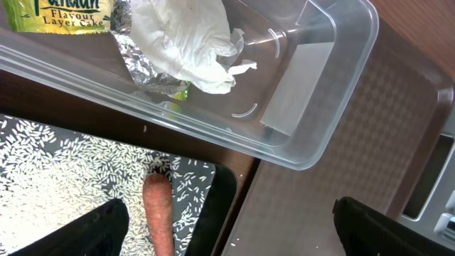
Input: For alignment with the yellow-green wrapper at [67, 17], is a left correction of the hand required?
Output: yes
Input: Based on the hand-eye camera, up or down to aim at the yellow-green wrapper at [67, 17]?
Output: up
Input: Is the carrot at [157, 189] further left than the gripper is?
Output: yes
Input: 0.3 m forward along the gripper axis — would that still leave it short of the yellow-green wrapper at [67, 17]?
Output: no
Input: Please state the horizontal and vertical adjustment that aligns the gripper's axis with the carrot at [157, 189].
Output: left 0.065 m, down 0.071 m
